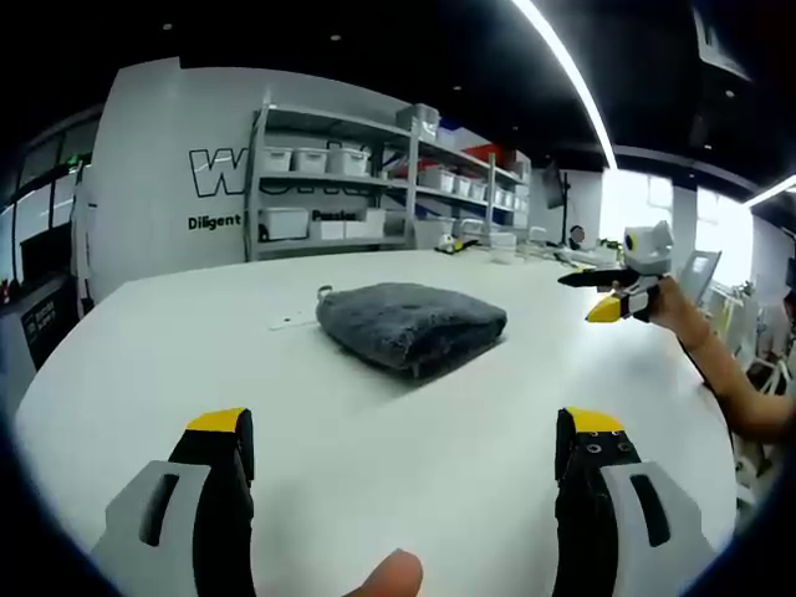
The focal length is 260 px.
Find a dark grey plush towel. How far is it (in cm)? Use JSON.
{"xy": [416, 328], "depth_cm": 23.3}
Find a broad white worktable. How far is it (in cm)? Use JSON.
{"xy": [377, 463], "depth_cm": 14.9}
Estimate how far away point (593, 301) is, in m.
0.582
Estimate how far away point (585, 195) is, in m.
4.716
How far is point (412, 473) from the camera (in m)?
0.143
